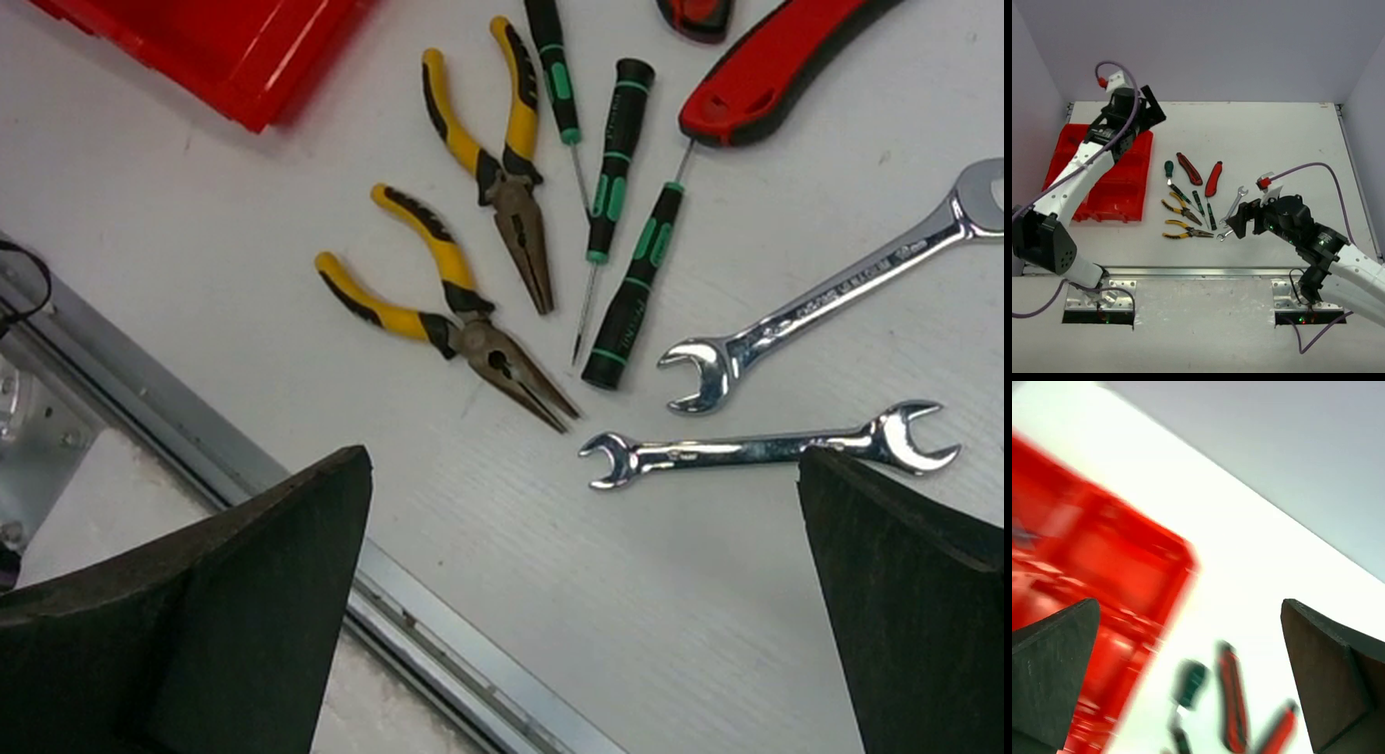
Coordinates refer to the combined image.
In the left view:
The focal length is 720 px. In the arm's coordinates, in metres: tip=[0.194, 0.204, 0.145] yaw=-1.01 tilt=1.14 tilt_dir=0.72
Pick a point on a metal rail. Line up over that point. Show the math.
Metal rail: pixel (453, 640)
Where the gripper would land: (706, 511)
Error right in the image ≈ -0.115 m
Error up in the image ≈ -0.053 m
Image right, in the arm's axes = (cos(yaw), sin(yaw)) = (cos(-1.01), sin(-1.01)) = (0.532, -0.847)
Image up, in the arm's axes = (-sin(yaw), cos(yaw)) = (0.847, 0.532)
Move = error right · image right + error up · image up = -0.115 · (0.532, -0.847) + (-0.053) · (0.847, 0.532) = (-0.106, 0.069) m
New position = tip + move = (0.194, 0.204) + (-0.106, 0.069) = (0.088, 0.273) m
Length of the move = √((-0.106)² + 0.069²) = 0.126 m
Lined up already (within 0.02 m)? 0.126 ≥ 0.02, so no
